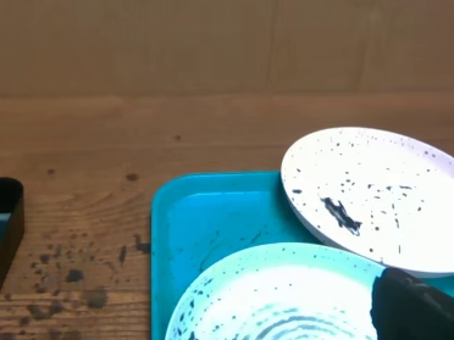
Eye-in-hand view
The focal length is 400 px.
Are my fingertips within 6 inches of the tray at pixel 220,211? No.
Tell me the distance from the camera to the white plate at pixel 426,210. Tell me briefly. Maybe 13.9 inches.
Does the white plate at pixel 426,210 appear on the left or right relative to the tool tip? Tell me briefly. Hmm, right.
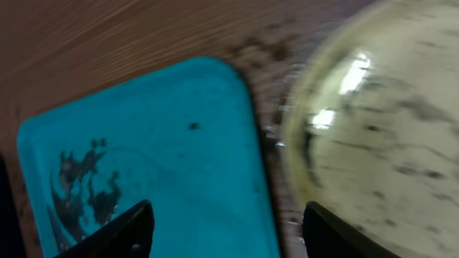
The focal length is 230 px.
Are my fingertips within 10 inches of the round plate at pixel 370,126? Yes.
